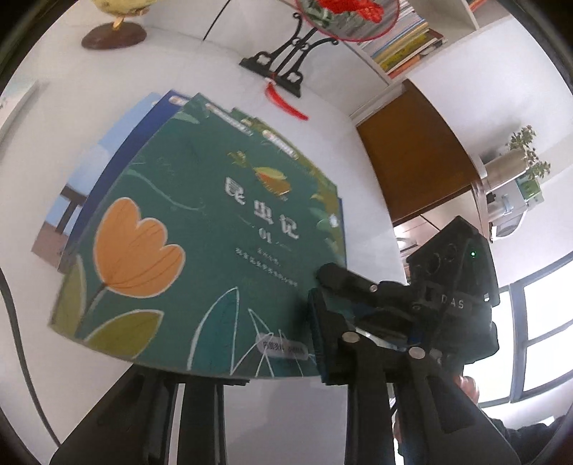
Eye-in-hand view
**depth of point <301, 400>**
17.5 centimeters

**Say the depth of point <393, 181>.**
48.8 centimeters

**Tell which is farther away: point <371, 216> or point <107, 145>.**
point <371, 216>

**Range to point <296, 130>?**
35.7 centimeters

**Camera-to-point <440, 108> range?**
51.6 centimeters

